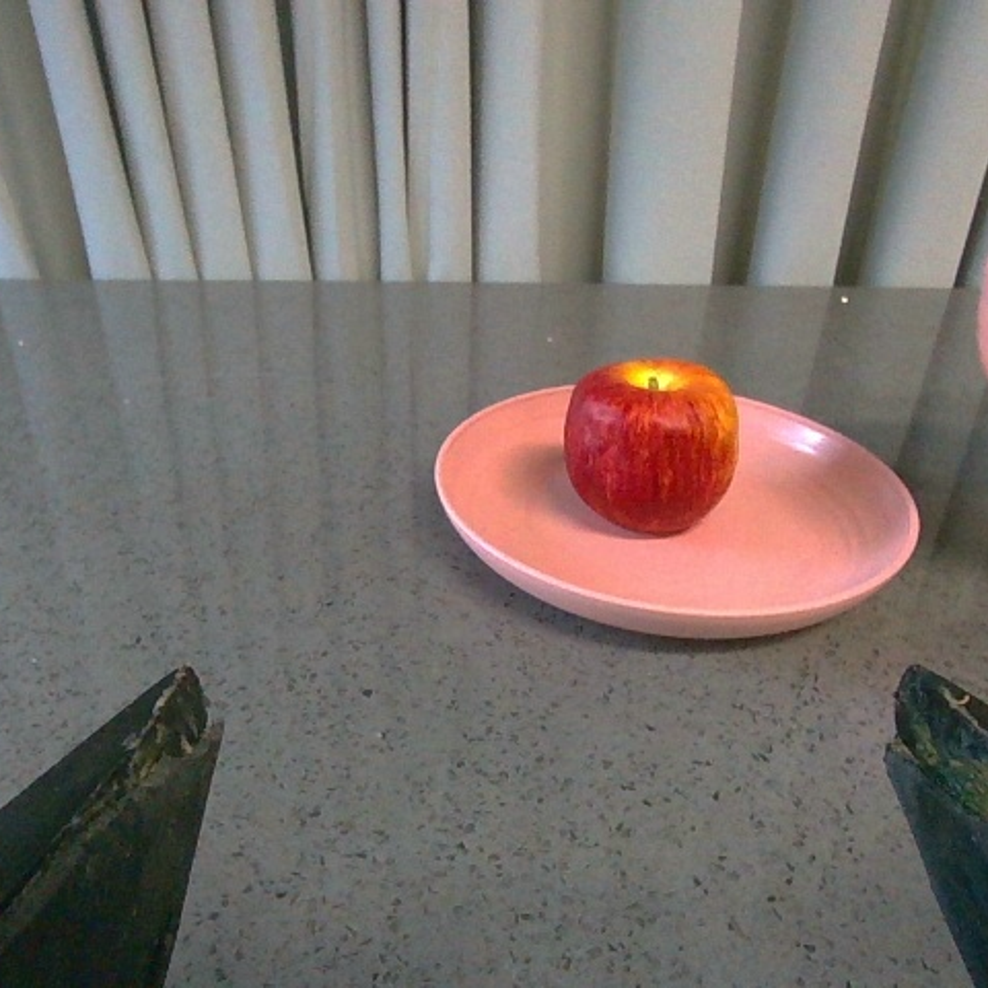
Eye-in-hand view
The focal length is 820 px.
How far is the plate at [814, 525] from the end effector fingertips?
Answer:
Approx. 28.7cm.
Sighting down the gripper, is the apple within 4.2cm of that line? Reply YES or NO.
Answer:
NO.
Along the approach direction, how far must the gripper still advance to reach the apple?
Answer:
Approx. 20.6cm.
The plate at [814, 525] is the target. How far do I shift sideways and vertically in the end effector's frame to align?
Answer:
14.2cm right and 11.4cm down.
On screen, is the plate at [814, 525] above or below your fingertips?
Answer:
Above.
